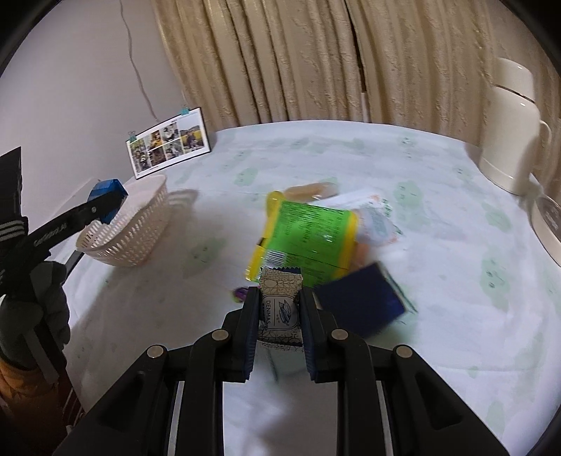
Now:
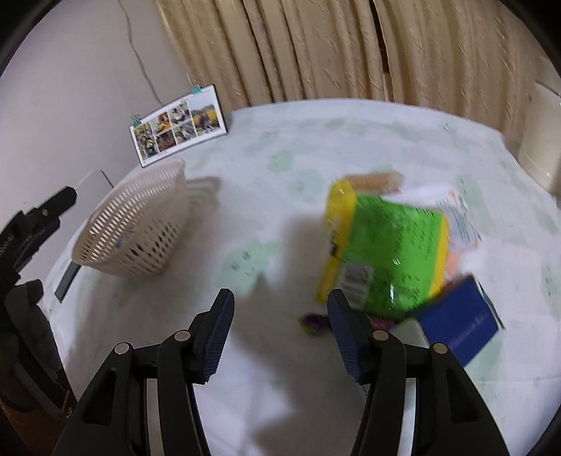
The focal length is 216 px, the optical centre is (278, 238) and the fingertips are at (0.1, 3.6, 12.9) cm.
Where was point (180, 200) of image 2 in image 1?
[162, 207]
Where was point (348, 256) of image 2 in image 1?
[270, 246]
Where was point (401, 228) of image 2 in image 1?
[310, 224]
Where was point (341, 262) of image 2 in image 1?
[265, 250]
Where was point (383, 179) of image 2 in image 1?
[316, 189]
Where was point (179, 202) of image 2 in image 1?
[161, 209]
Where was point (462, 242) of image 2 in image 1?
[377, 236]
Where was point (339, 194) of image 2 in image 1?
[272, 201]
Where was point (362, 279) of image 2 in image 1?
[278, 262]
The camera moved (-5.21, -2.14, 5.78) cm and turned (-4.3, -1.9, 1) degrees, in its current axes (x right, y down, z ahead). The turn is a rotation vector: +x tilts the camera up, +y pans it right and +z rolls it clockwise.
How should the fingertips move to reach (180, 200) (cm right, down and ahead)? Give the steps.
Match in image 1: (162, 207)
Lens distortion: too large to triangulate
Depth by eye: about 21.8 cm
Right of the camera: about -10.9 cm
Down from the camera: about -4.2 cm
From the fingertips = (right, down, depth) - fingertips = (-10.9, -4.2, 21.8) - (0.1, 3.6, 12.9) = (-11.0, -7.8, 8.9) cm
If I closed now, would that point be between the fingertips? no
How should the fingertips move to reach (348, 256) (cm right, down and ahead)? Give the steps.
Match in image 1: (270, 246)
Lens distortion: small
With the camera's turn undone = (270, 246) rotated by (4.3, 1.9, -1) degrees = (277, 230)
Shift in x = 277 - 348 = -71 px
Pixels from centre = 277 - 278 = -1 px
Depth = (focal length * move right - pixels from centre * move ahead) / shift = (216 * (-5.21) - (-1) * 5.78) / (-71) = (-1125.36 - (-5.78)) / (-71) = -1119.58 / (-71) = 15.8 cm
Right of the camera: about 5.3 cm
Down from the camera: about 1.4 cm
From the fingertips = (right, down, depth) - fingertips = (5.3, 1.4, 15.8) - (0.1, 3.6, 12.9) = (5.2, -2.2, 2.9) cm
If I closed now, would that point be between the fingertips? no
